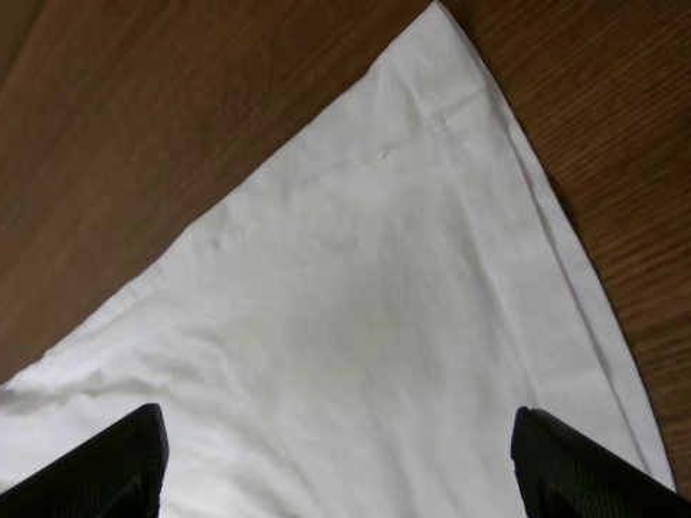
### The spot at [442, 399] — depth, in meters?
0.191 meters

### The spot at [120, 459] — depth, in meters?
0.075 meters

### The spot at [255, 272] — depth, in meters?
0.244 meters

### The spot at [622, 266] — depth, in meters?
0.155 meters

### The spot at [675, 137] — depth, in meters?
0.146 meters

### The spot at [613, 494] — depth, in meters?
0.062 meters

